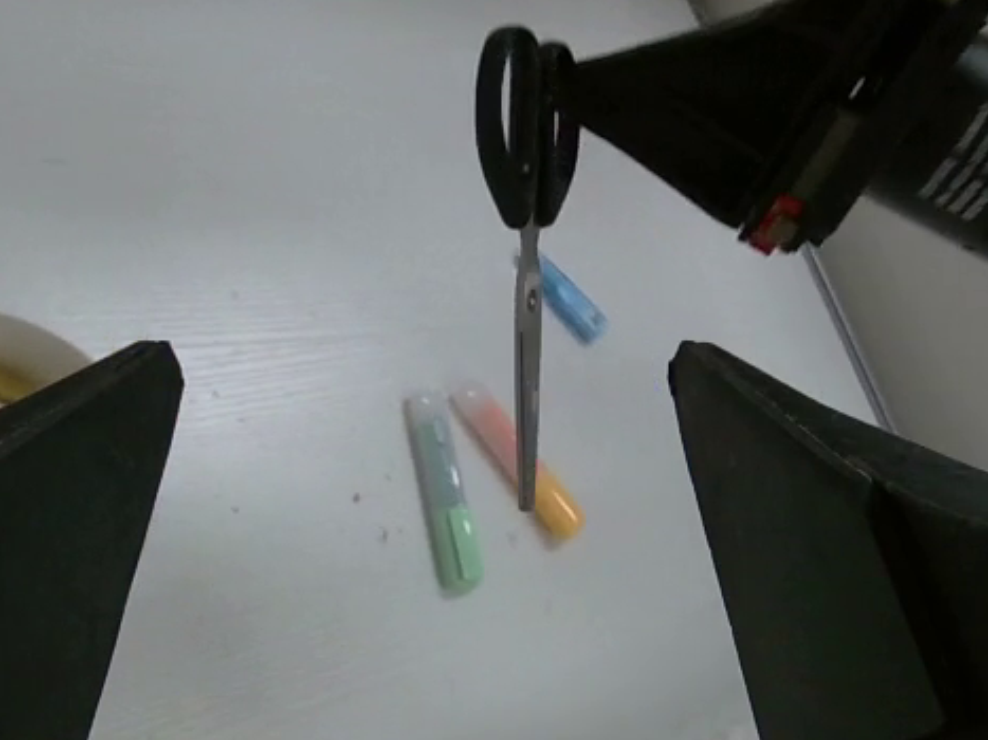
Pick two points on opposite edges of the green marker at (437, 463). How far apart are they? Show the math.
Physical size ≈ 12.0 cm
Edge pixels: (422, 393), (465, 591)
Size in pixels = √((465 - 422)² + (591 - 393)²) = 203 px
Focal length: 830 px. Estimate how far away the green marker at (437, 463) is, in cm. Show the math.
Distance = focal length · physical size / size in pixels = 830 · 12.0 / 203 = 49.1 cm
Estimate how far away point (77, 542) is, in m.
0.111
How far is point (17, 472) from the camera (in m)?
0.097
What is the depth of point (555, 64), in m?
0.284
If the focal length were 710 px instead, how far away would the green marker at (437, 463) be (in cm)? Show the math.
Distance = focal length · physical size / size in pixels = 710 · 12.0 / 203 = 42.0 cm
